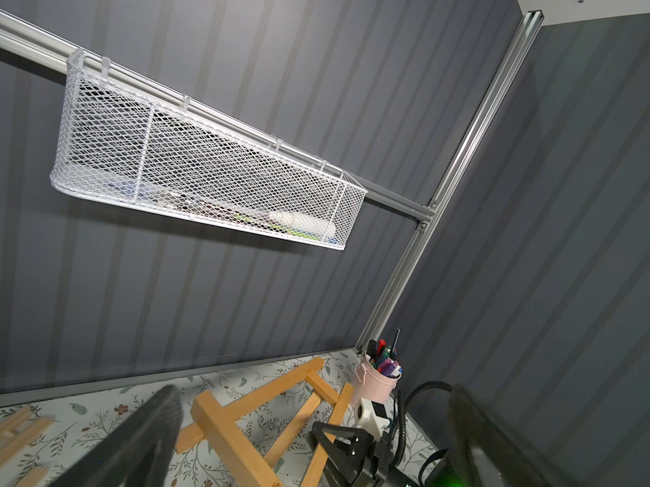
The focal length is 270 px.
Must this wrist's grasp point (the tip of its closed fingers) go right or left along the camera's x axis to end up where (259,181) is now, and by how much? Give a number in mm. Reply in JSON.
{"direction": "left", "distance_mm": 83}

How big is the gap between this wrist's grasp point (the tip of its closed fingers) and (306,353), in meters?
0.723

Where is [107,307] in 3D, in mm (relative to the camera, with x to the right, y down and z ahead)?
(-356, 98, 429)

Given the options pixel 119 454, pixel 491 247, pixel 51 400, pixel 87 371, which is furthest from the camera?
pixel 491 247

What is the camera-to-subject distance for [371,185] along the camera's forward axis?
608 mm

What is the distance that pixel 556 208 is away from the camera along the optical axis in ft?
1.977

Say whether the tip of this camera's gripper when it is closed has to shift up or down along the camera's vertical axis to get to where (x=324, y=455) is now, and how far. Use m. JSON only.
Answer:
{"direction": "down", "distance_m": 0.216}

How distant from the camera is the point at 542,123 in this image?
2.099 feet

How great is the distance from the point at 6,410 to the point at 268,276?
0.423 metres

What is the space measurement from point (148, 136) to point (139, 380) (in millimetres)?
440

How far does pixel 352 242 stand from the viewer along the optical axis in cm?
67.9

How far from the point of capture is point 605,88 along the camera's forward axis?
1.873ft

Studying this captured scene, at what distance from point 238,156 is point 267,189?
56 mm

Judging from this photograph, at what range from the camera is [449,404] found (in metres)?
0.097

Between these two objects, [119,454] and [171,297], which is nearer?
[119,454]

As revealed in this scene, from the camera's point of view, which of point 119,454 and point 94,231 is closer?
point 119,454

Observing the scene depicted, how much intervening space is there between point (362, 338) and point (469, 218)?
46.1 cm

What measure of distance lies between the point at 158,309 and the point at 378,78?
1.867 ft

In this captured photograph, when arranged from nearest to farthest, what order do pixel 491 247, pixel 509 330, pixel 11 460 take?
pixel 11 460 < pixel 509 330 < pixel 491 247

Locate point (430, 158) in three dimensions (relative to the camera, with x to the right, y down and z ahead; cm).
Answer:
(26.5, -20.0, 70.2)

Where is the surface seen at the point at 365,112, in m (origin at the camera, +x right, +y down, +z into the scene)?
(0.076, -0.239, 0.534)

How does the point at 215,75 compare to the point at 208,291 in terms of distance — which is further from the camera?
the point at 208,291

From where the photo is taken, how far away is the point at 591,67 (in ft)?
1.937

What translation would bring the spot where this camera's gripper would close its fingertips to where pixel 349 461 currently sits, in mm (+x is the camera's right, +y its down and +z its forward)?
(35, 211, 256)

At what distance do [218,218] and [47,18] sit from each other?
25.3 centimetres

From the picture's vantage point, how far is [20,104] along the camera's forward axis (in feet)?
0.936

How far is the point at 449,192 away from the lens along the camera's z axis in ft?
2.483
